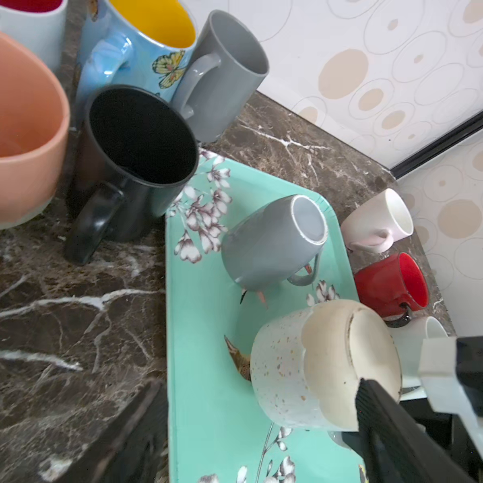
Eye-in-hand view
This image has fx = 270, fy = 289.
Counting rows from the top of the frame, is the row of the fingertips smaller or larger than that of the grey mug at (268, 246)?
Larger.
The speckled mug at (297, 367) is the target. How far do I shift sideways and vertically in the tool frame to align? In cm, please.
Right: 2.5 cm / down: 7.8 cm.
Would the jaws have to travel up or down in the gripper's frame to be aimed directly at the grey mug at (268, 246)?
Down.
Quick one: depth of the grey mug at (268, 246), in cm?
26.2 cm.
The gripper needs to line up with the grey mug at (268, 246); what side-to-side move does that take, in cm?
Right: 0.6 cm.
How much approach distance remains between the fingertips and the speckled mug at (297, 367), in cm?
7.4 cm.
